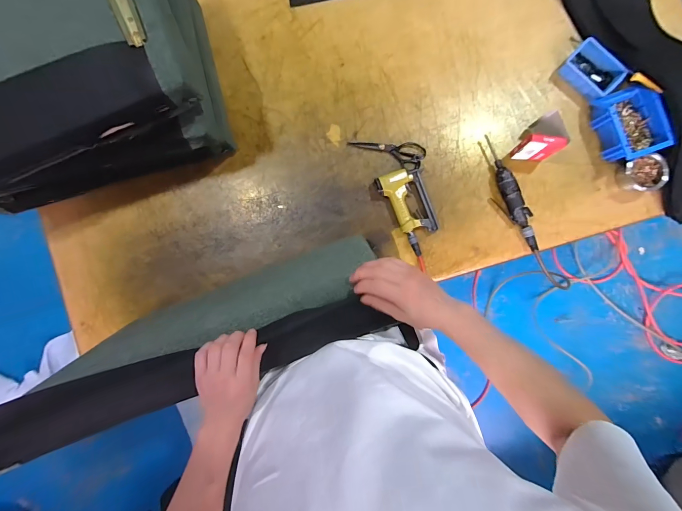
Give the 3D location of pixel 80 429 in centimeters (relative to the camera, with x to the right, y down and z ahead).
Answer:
(-45.1, 30.3, 55.7)

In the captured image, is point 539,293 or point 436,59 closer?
point 436,59

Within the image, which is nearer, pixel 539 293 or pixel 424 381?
pixel 424 381

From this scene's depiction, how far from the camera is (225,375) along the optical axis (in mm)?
446

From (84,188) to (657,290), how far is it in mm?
2187

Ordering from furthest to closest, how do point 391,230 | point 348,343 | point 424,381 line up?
point 391,230, point 348,343, point 424,381

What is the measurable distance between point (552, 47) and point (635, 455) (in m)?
1.009

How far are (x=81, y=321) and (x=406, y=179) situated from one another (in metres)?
1.039

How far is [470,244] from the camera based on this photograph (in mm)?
912

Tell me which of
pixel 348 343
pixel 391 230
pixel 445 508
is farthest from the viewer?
pixel 391 230

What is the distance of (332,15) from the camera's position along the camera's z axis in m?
0.912

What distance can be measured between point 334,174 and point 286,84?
30.4 centimetres

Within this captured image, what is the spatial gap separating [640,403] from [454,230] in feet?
4.511

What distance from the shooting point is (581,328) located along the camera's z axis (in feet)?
4.738

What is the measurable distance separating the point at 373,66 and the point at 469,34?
0.934 ft

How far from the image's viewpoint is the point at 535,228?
0.897m

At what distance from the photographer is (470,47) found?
918mm

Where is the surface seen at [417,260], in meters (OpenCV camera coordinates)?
(0.217, 0.014, 0.912)

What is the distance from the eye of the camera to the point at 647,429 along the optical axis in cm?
145.7

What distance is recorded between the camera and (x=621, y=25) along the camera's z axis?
33.49 inches

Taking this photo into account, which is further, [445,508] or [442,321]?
[442,321]

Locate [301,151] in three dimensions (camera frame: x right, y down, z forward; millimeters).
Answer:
(-116, -304, 938)

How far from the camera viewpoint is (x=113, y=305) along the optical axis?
969 mm
